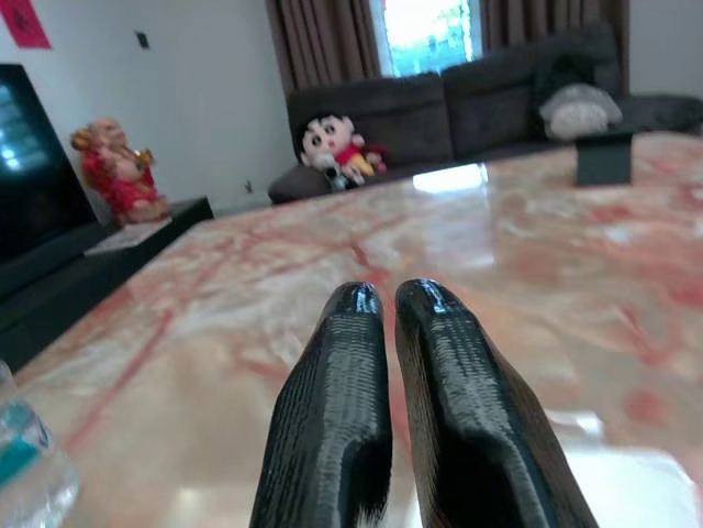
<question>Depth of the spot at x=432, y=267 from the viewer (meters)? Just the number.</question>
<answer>0.470</answer>
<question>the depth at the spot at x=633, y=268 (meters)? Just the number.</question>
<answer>0.382</answer>
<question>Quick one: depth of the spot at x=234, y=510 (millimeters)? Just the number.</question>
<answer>246</answer>
